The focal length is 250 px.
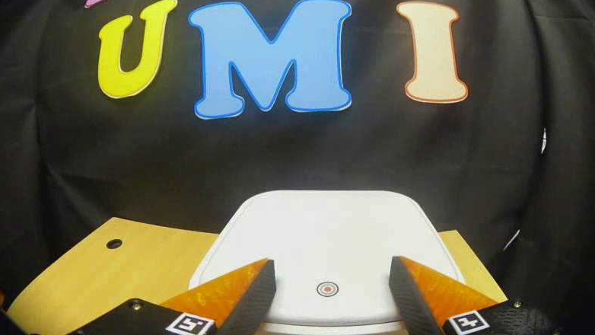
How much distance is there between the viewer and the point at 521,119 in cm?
42.6

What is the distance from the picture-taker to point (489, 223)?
54.6cm

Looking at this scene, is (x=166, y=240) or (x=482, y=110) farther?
(x=166, y=240)

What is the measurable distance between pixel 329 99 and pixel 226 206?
37.4cm

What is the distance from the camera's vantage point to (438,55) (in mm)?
416

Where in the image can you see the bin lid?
(328, 232)

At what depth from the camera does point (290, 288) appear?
152mm

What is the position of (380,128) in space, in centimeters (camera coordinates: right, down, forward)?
(17.5, -9.4, 48.7)

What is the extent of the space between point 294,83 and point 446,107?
0.343m

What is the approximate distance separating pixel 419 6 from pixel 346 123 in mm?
364

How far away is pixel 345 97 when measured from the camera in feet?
1.539

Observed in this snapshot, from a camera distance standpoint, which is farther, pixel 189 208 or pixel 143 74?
pixel 189 208

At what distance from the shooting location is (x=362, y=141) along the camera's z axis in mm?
500

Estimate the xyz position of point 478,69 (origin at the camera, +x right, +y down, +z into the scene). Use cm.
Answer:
(41.7, -26.5, 41.1)

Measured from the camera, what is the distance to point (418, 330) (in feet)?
0.246

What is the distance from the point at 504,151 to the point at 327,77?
51.0cm

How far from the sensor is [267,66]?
0.456 meters

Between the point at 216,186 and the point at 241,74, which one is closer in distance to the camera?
the point at 241,74
